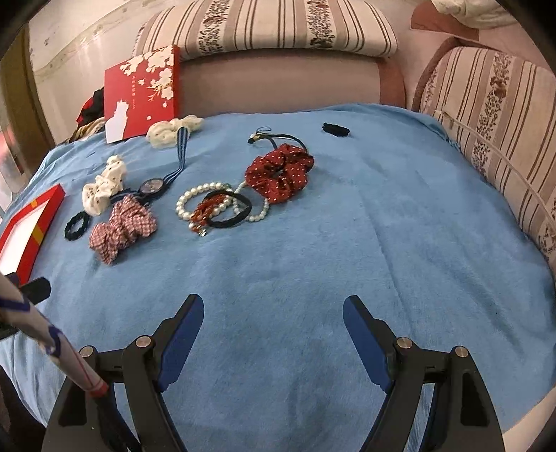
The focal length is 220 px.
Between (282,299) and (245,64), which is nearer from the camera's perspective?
(282,299)

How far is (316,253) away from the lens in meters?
0.196

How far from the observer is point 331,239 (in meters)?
0.206

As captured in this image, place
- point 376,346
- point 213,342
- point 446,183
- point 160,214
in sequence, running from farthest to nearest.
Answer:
1. point 446,183
2. point 160,214
3. point 213,342
4. point 376,346

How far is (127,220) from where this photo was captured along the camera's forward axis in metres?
0.198

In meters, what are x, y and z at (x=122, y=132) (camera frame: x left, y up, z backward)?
(0.410, 0.256, -0.436)

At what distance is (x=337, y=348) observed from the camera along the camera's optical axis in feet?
0.442

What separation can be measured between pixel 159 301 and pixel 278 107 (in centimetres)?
52.9

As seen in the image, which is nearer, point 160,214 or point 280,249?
point 280,249

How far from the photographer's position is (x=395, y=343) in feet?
0.219

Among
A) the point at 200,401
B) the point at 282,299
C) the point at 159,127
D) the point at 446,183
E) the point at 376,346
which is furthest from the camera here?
the point at 159,127

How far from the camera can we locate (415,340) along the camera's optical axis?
5.04 inches

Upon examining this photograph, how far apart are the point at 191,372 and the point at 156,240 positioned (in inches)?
5.78

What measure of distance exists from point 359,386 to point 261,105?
0.594 meters

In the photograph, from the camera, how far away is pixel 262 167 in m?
0.242

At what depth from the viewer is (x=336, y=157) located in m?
0.307

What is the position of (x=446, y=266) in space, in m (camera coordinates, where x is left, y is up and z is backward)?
(-0.173, -0.038, -0.171)

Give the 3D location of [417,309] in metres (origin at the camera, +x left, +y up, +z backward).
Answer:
(-0.118, -0.068, -0.146)

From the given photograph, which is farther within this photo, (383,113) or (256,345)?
(383,113)

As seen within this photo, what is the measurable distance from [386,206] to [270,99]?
0.435m

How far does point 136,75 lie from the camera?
368 millimetres

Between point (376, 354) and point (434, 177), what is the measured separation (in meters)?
0.323

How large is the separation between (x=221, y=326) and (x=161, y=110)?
511mm
